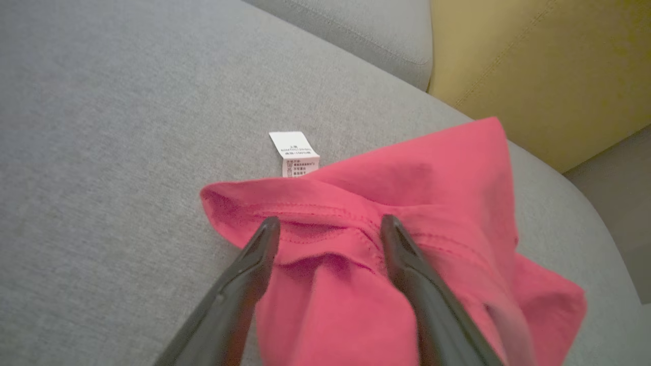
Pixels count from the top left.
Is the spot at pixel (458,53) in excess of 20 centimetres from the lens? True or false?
True.

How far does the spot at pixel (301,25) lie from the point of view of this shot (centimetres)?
42.5 centimetres.

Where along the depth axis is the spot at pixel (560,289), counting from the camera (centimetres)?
13.6 centimetres.

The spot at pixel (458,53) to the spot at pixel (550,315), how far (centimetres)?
49.0 centimetres.

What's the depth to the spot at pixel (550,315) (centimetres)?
13.7 centimetres.

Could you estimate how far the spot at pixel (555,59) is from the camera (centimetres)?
33.9 centimetres.

